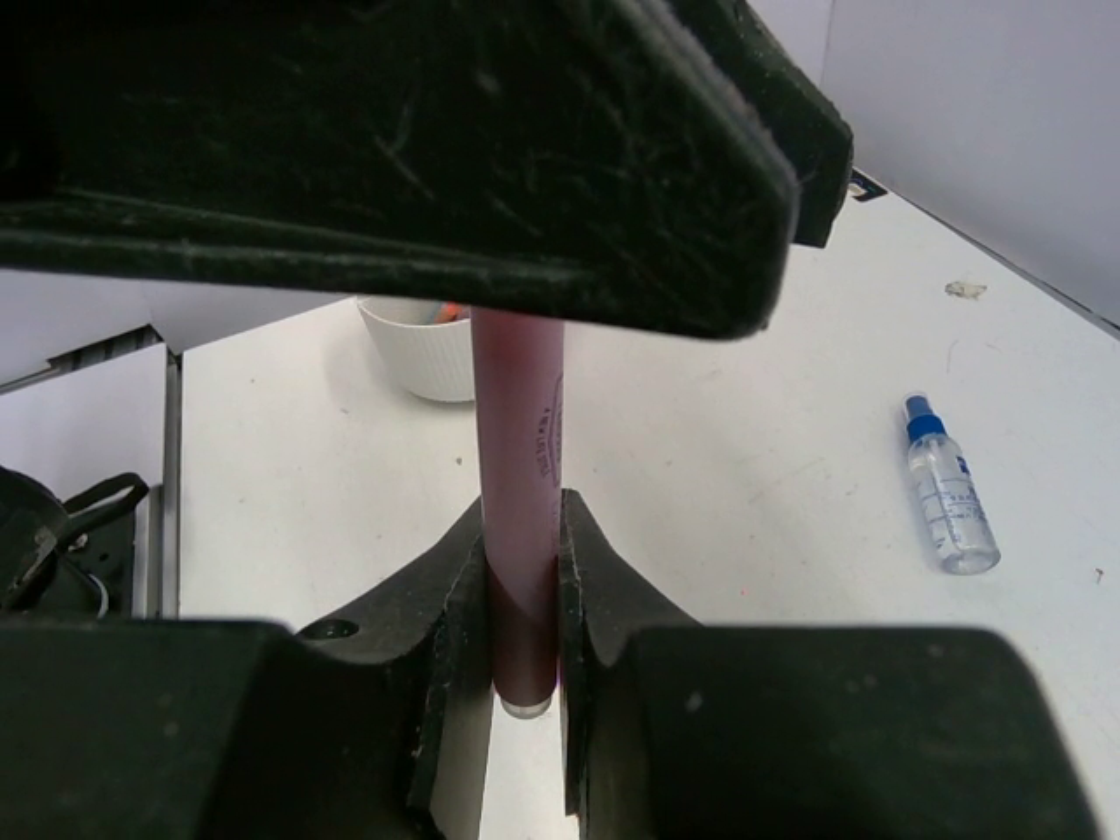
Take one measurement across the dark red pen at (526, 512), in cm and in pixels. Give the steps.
Real size ~ 1.2 cm
Edge pixels: (483, 512), (560, 512)
Size in pixels = 560 - 483 = 77 px
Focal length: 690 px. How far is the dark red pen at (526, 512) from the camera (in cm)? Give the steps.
Distance = focal length * real size / size in pixels = 690 * 1.2 / 77 = 10.8 cm
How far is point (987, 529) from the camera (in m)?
0.391
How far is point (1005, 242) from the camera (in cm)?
61.1
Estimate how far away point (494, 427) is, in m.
0.094
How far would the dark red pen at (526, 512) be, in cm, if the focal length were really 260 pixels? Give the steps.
Distance = focal length * real size / size in pixels = 260 * 1.2 / 77 = 4.1 cm
